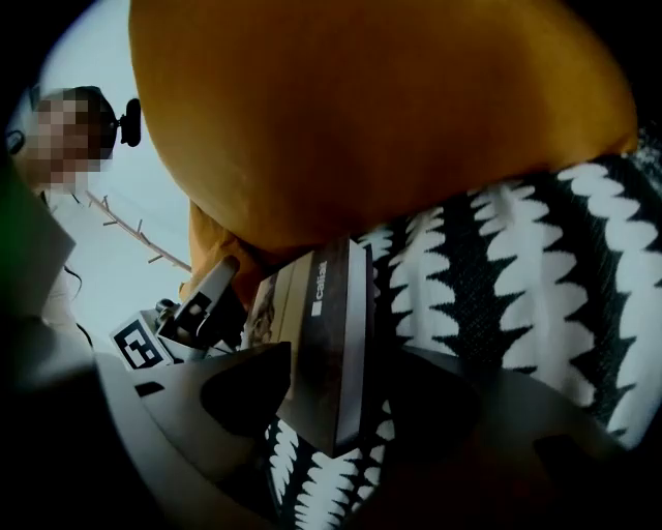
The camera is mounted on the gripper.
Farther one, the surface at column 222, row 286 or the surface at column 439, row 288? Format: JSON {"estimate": "surface at column 222, row 286"}
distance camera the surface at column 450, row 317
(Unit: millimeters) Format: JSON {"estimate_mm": 71}
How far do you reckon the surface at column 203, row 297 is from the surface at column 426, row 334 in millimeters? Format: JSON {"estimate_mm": 232}
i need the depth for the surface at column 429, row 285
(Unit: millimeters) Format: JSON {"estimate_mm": 89}
